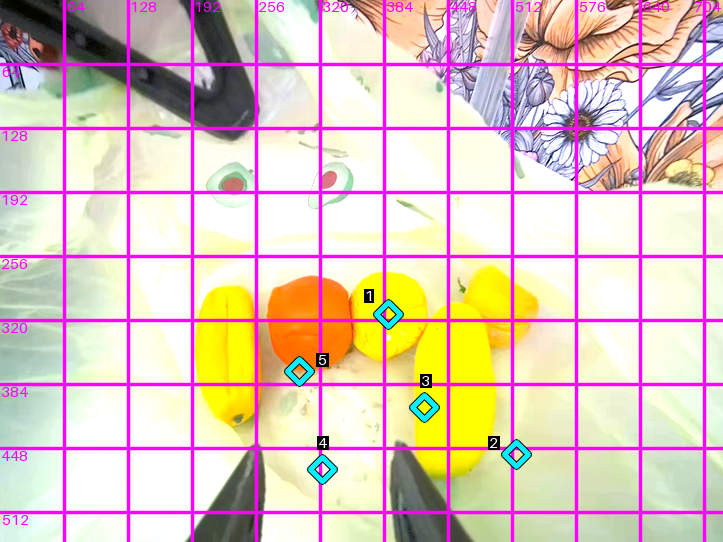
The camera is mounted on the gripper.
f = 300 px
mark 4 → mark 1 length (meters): 0.11
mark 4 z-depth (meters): 0.21
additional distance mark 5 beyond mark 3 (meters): 0.05
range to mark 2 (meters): 0.23
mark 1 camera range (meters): 0.24
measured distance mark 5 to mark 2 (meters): 0.17
